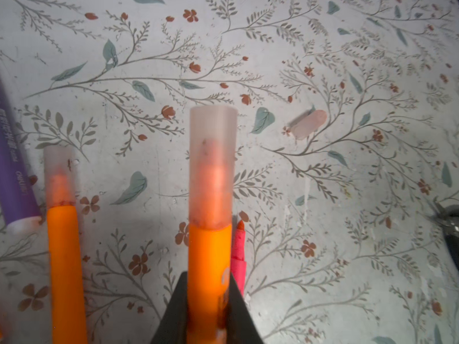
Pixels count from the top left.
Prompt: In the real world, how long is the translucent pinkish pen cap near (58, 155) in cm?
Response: 3.8 cm

